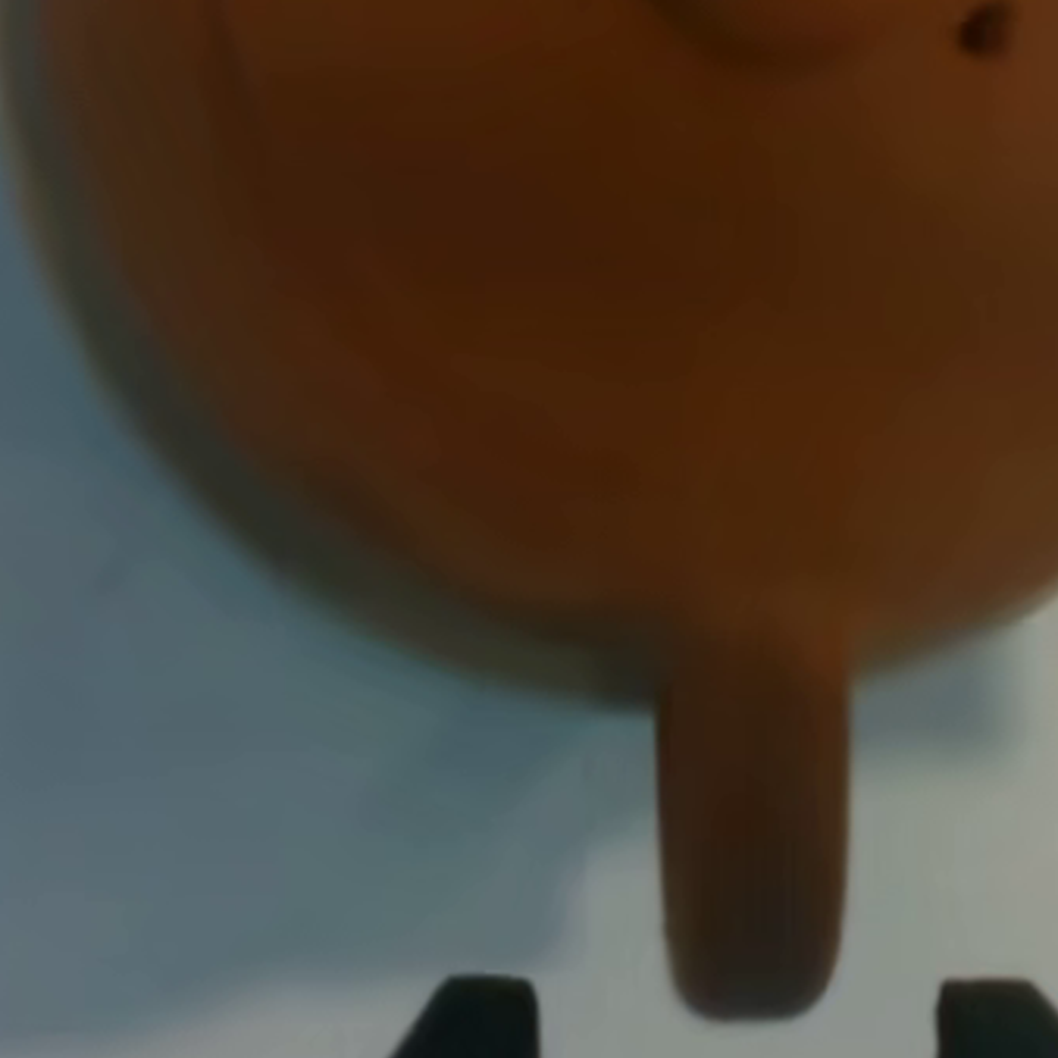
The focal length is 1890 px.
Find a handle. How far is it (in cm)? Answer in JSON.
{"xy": [759, 699], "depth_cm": 11.3}
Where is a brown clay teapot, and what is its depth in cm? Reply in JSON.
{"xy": [743, 236], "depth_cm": 10.2}
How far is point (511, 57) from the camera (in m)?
0.100
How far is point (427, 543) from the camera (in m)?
0.112
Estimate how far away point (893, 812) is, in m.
0.178
